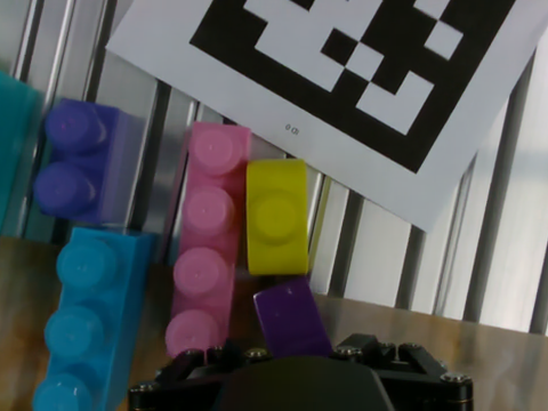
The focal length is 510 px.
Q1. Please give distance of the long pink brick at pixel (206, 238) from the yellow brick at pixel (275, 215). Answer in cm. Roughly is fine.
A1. around 4 cm

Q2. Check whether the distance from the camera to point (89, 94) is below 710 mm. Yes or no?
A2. yes

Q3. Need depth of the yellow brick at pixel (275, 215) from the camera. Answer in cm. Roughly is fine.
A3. around 24 cm

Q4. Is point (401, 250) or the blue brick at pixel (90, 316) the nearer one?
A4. the blue brick at pixel (90, 316)

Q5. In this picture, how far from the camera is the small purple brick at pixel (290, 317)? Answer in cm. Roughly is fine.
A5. around 26 cm

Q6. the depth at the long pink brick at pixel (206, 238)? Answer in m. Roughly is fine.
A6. around 0.27 m

